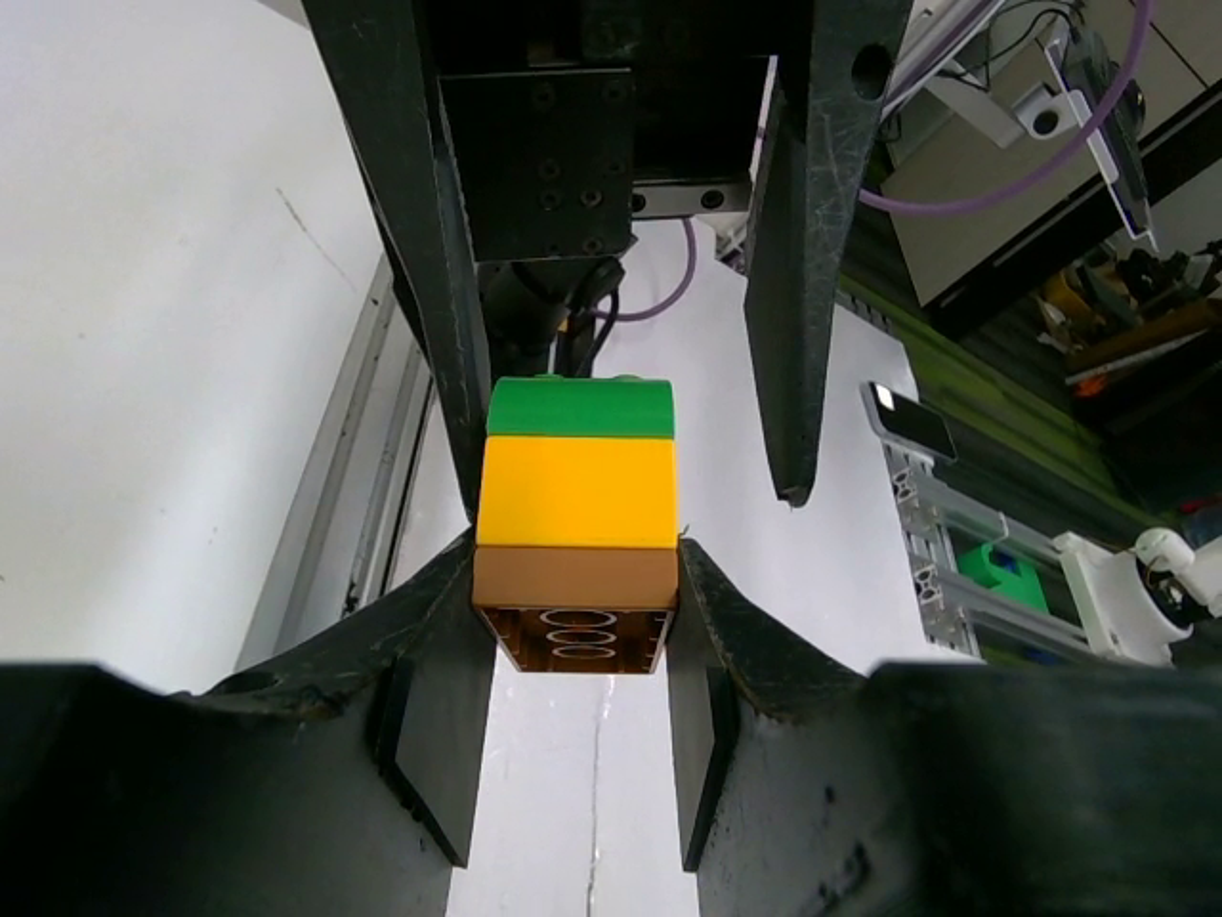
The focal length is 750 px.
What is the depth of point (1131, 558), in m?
0.880
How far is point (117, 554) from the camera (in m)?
0.373
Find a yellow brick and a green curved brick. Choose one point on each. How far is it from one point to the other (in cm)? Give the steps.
Yellow brick: at (558, 491), depth ≈ 12.2 cm
Green curved brick: at (545, 405), depth ≈ 13.1 cm
Difference in the image plane ≈ 1.5 cm
Depth difference = 13.1 − 12.2 = 0.9 cm
Distance = √(difference in the image plane² + depth difference²) = √(1.5² + 0.9²) = 1.7 cm
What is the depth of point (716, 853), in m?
0.070
